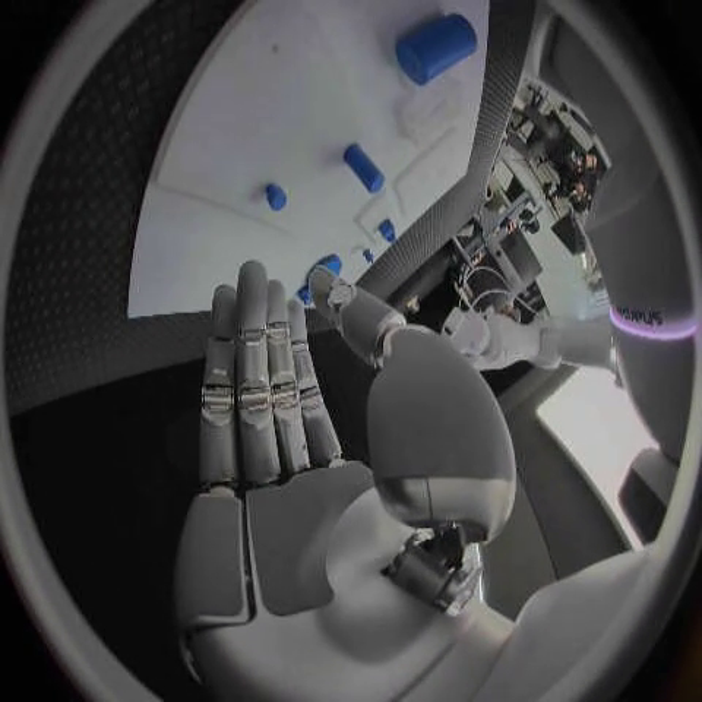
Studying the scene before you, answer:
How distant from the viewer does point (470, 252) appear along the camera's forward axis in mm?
1126

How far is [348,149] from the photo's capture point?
0.417 ft

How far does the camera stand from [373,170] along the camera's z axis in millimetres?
123
